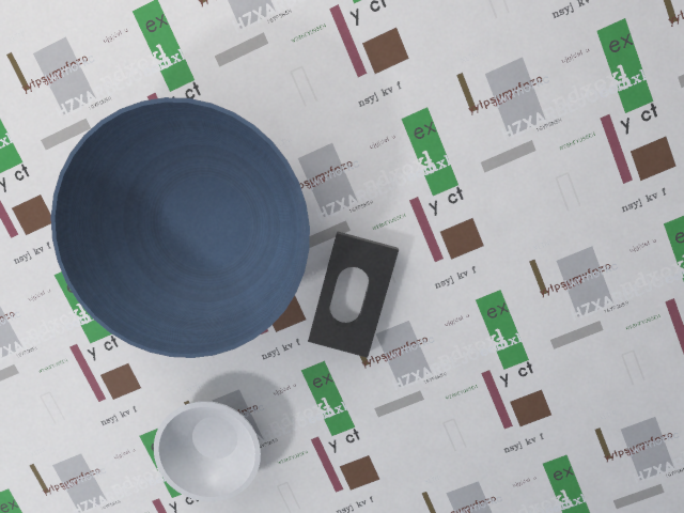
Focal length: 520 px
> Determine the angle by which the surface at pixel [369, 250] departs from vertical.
~90 degrees
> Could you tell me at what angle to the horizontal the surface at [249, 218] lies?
~6 degrees
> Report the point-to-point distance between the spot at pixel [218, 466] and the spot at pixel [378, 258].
~9 inches
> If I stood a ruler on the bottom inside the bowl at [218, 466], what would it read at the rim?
~1 inch
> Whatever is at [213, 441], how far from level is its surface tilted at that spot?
~0 degrees
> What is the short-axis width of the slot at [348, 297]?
~1 inch
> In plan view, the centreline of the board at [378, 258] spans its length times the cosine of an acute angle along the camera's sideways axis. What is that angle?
~75 degrees
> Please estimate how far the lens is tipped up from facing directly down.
~10 degrees
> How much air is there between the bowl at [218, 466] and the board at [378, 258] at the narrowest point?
~3 inches
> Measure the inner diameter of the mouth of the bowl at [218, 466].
~3 inches
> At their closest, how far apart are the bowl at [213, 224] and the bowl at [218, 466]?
~2 inches
